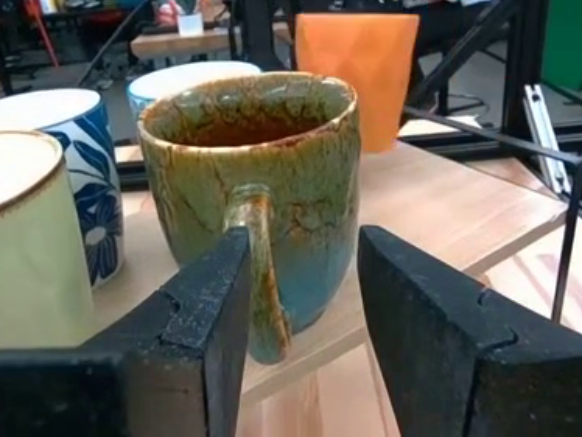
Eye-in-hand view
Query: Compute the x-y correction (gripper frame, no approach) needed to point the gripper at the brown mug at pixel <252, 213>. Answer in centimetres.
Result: Left 1.2 cm, down 2.0 cm
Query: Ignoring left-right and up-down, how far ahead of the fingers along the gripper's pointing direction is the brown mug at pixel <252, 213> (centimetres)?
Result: Approximately 6.0 cm
